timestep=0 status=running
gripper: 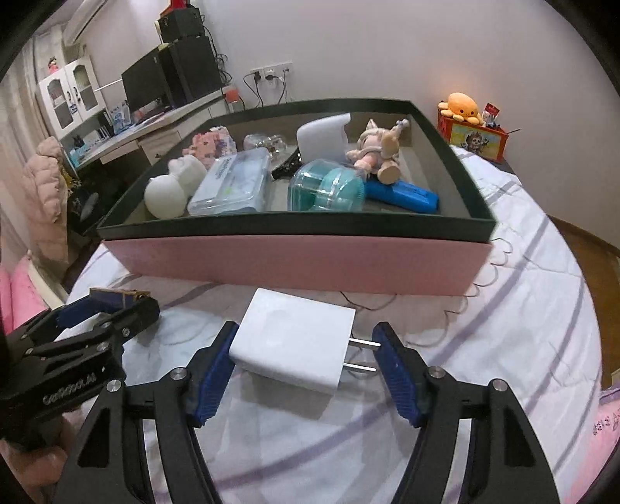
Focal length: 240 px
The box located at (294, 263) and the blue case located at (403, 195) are 0.104 m apart.
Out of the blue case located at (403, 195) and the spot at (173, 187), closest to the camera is the blue case located at (403, 195).
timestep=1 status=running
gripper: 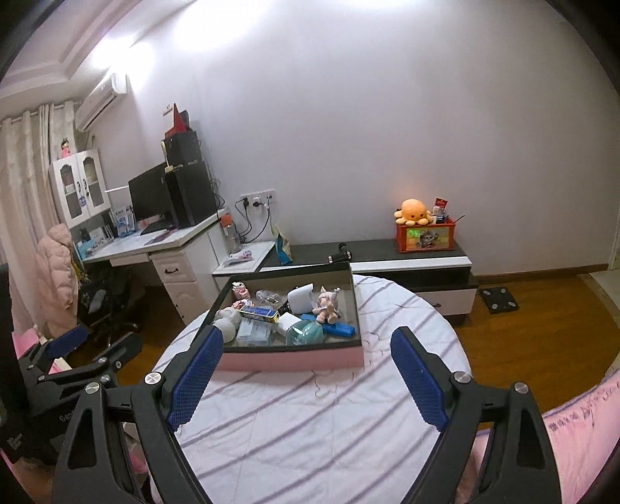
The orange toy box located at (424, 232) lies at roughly 1.156 m from the camera.
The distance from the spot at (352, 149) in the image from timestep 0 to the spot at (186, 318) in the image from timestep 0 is 0.242 m.
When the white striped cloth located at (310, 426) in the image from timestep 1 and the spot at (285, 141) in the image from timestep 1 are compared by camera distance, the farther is the spot at (285, 141) in the image from timestep 1.
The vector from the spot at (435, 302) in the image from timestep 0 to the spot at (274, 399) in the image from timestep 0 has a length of 0.106 m.
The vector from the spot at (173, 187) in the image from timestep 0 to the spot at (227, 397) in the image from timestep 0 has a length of 0.187 m.
